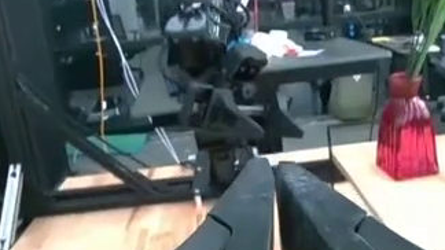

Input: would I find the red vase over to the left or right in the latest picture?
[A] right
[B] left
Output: [A]
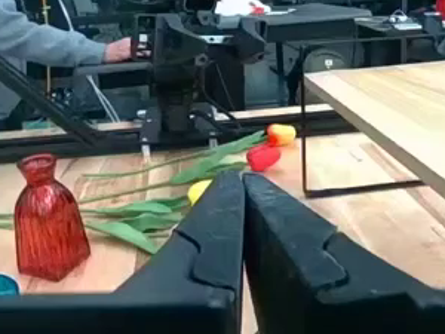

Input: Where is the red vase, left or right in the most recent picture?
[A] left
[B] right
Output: [A]
